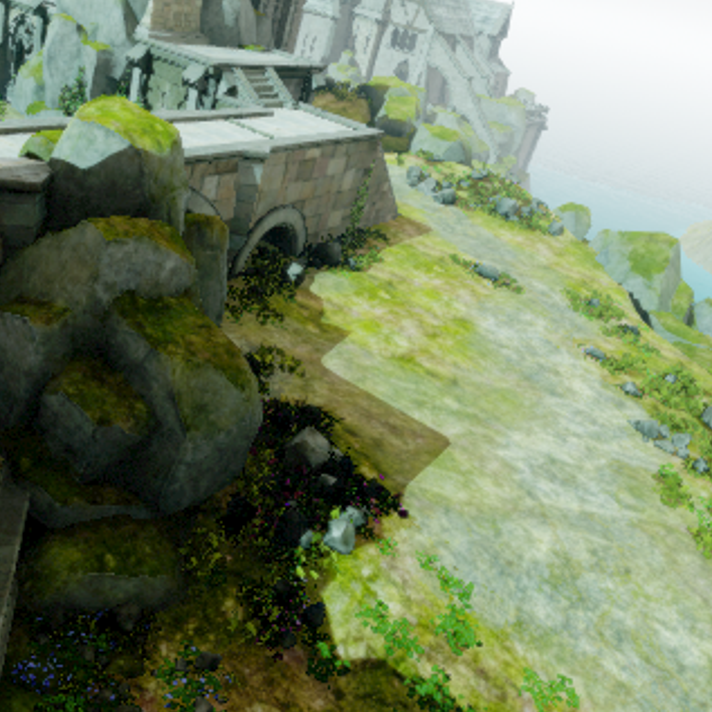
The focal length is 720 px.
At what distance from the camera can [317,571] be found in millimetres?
15149

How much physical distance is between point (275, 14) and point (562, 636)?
124 ft

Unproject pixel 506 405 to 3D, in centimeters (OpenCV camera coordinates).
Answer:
(433, 146, 2342)

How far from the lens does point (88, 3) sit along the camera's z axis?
29786 millimetres

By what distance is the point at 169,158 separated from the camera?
16.9 metres

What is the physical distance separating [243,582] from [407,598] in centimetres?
342

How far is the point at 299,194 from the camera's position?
90.6 feet

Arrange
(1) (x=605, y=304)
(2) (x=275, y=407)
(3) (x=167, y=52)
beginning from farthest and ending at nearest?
1. (1) (x=605, y=304)
2. (3) (x=167, y=52)
3. (2) (x=275, y=407)

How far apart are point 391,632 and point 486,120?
6257 centimetres

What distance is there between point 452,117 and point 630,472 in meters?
53.0

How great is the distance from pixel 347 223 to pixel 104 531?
21026 mm

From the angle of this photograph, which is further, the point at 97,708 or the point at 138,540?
the point at 138,540

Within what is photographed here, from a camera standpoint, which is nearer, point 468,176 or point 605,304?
point 605,304

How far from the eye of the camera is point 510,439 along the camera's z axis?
2174 cm

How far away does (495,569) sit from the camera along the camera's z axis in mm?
17095

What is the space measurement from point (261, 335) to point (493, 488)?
823 cm

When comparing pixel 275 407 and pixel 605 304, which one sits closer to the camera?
pixel 275 407

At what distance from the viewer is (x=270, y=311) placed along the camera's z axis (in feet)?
79.4

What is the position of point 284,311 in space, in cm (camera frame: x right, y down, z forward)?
(-263, -158, 2469)

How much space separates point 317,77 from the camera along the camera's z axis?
35347mm

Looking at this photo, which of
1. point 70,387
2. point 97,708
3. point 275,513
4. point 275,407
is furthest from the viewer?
point 275,407

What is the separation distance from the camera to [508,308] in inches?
1207

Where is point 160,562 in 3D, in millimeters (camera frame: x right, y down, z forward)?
(-4065, 4221, 14389)
